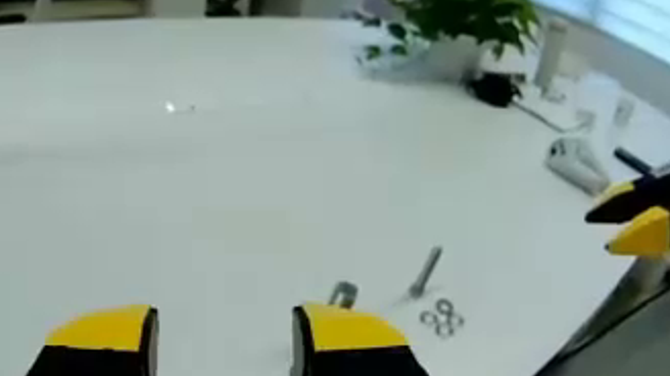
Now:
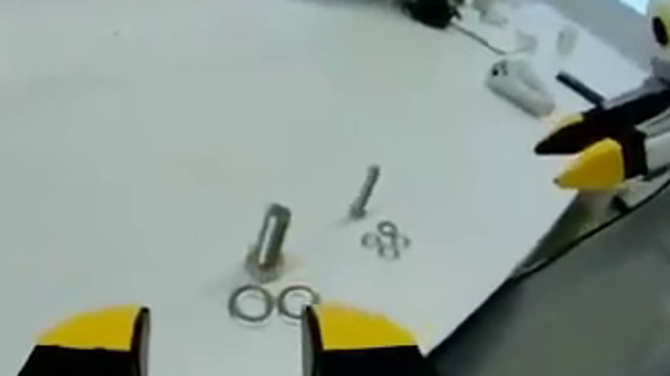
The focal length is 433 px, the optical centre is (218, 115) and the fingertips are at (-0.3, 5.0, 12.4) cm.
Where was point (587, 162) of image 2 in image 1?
[636, 230]
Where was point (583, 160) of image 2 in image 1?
[632, 228]
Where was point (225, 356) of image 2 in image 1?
out of view
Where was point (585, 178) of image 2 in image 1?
[634, 245]
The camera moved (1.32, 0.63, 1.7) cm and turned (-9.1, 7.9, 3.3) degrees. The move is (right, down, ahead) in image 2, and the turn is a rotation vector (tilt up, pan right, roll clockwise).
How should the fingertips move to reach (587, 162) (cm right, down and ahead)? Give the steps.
Same point in image 1: (636, 230)
Lens distortion: too large to triangulate
Depth ≈ 19.4 cm
Right of the camera ≈ 22.8 cm
Down from the camera ≈ 2.9 cm
From the fingertips = (right, down, depth) − fingertips = (22.8, 2.9, 19.4) − (-0.3, 5.0, 12.4) = (23.1, -2.1, 7.0) cm
Between the fingers? no
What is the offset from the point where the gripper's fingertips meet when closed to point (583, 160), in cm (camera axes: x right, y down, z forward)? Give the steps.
Same point in image 1: (632, 228)
Lens distortion: too large to triangulate
Depth ≈ 19.6 cm
Right of the camera ≈ 22.5 cm
Down from the camera ≈ 2.8 cm
From the fingertips = (right, down, depth) − fingertips = (22.5, 2.8, 19.6) − (-0.3, 5.0, 12.4) = (22.8, -2.2, 7.2) cm
Between the fingers? no
